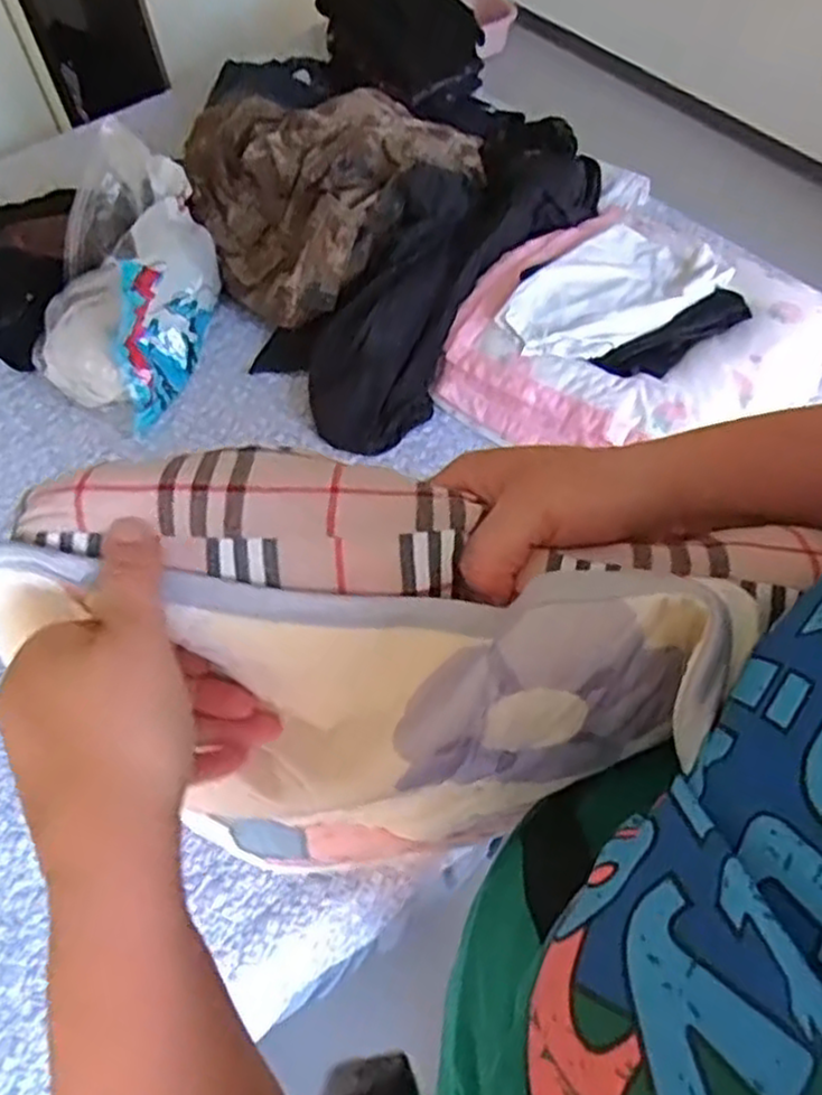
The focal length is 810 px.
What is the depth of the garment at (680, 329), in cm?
117.9
